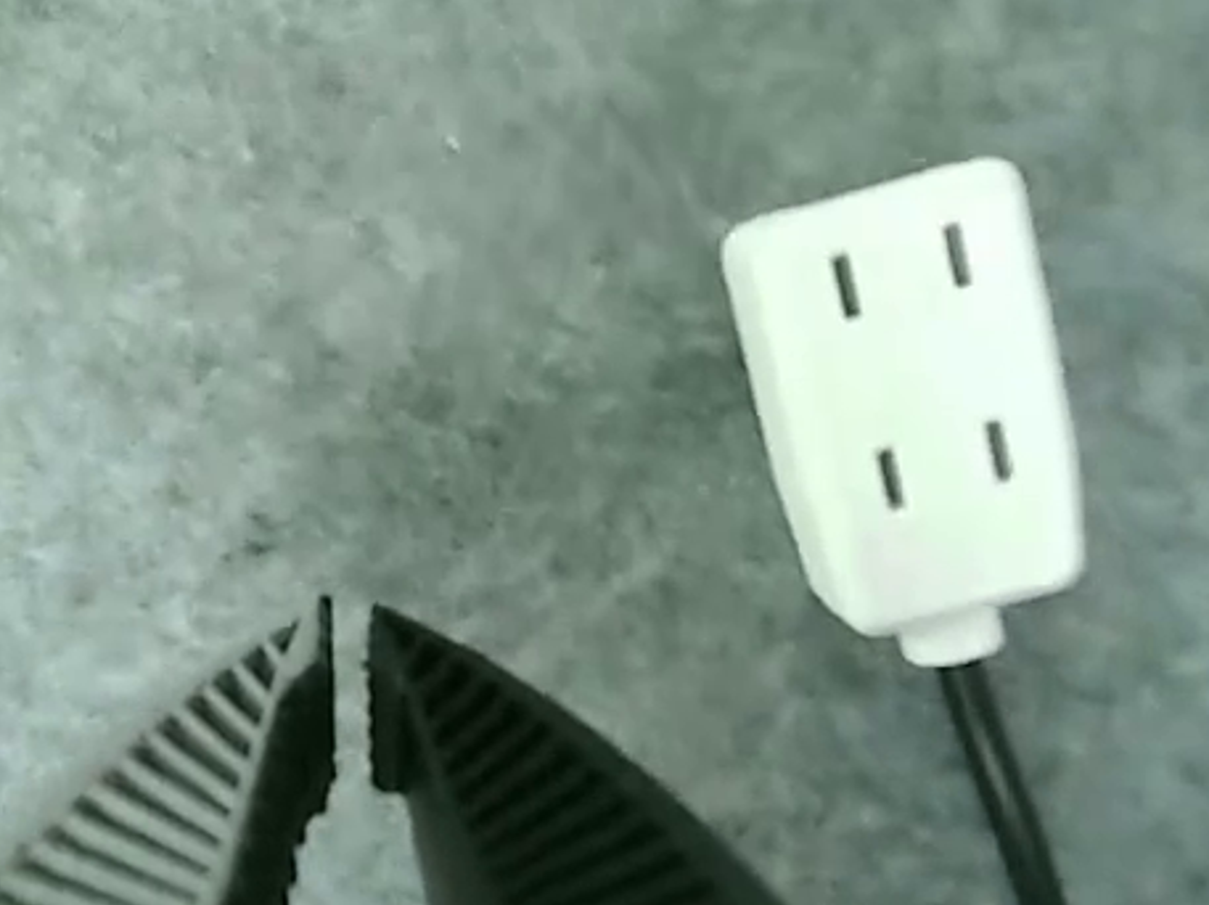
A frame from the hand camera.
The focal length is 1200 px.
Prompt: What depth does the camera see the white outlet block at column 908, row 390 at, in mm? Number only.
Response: 119

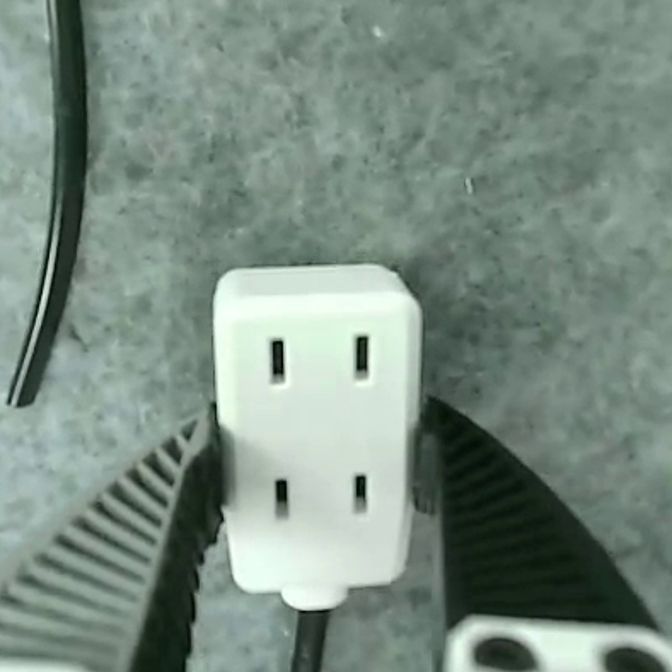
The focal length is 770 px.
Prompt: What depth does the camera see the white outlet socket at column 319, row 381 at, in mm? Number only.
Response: 104

